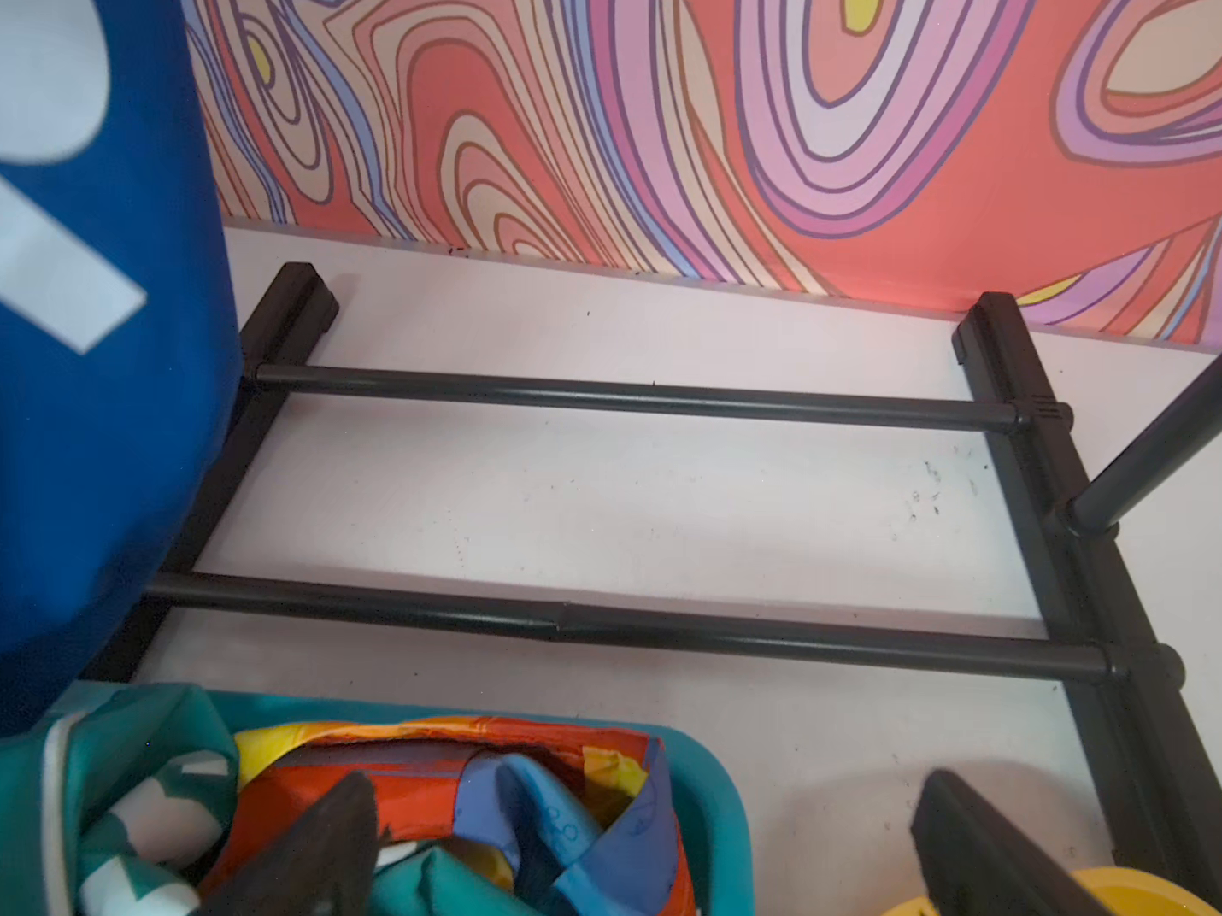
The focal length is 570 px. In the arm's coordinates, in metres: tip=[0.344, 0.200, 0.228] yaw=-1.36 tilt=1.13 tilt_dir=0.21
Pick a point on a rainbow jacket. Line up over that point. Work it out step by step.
Rainbow jacket: at (579, 819)
Spot straight below the gripper: (647, 873)
Error right in the picture ≈ -0.022 m
Error up in the picture ≈ 0.015 m
Picture right, in the arm's axes = (cos(yaw), sin(yaw)) = (cos(-1.36), sin(-1.36)) = (0.209, -0.978)
Picture up, in the arm's axes = (-sin(yaw), cos(yaw)) = (0.978, 0.209)
Move = error right * picture right + error up * picture up = -0.022 * (0.209, -0.978) + 0.015 * (0.978, 0.209) = (0.010, 0.025) m
Target = tip + move = (0.344, 0.200) + (0.010, 0.025) = (0.354, 0.225) m
Length of the move = sqrt(0.010^2 + 0.025^2) = 0.027 m
Lined up already (within 0.02 m)? 0.027 >= 0.02, so no
